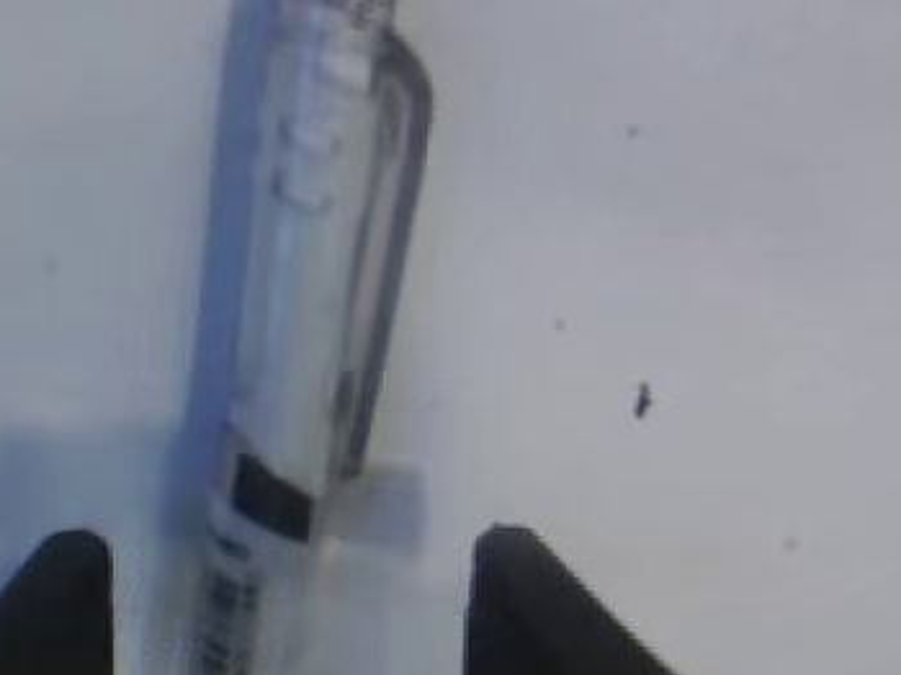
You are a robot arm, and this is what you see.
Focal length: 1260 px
the pen at <346, 99> distance from fingertips: 5.0 centimetres
